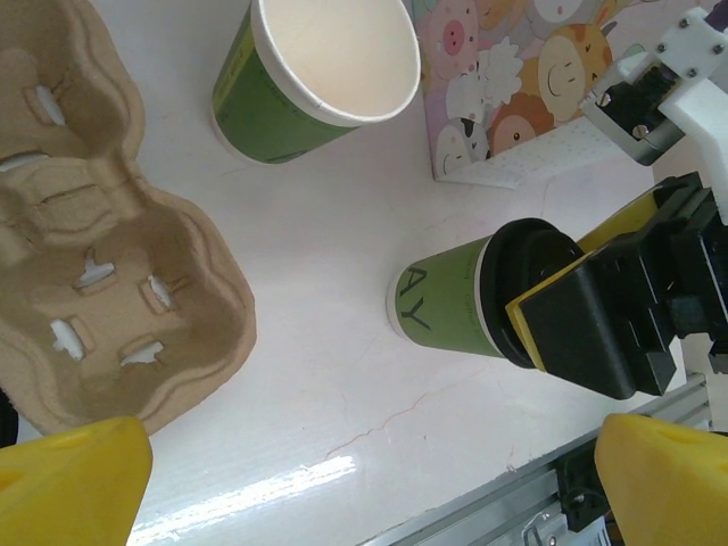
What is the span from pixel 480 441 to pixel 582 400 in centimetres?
16.7

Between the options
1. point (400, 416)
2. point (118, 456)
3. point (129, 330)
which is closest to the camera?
point (118, 456)

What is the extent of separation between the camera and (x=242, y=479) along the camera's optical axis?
0.849ft

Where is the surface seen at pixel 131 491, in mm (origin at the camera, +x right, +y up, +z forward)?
(-47, -44, 88)

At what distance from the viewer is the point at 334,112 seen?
193 millimetres

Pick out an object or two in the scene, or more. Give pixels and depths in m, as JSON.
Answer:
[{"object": "cardboard cup carrier", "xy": [104, 250], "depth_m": 0.216}, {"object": "lidded green cup", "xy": [449, 302], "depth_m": 0.268}, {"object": "open paper cup", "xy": [319, 68], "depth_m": 0.275}]

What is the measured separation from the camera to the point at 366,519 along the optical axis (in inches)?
11.94

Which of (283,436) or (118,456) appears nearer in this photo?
(118,456)

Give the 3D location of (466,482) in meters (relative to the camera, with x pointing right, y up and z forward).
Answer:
(0.083, -0.171, 0.362)

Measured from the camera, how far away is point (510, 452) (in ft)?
1.302

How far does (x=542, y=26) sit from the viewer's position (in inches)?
11.38

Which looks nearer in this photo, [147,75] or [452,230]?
[147,75]

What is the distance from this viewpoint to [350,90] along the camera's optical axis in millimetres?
265

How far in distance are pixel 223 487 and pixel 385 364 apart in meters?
0.134

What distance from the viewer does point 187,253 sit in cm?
22.3

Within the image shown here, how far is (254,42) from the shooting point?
7.56 inches

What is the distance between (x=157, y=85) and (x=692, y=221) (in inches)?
10.84

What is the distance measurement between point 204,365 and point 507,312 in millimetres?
149
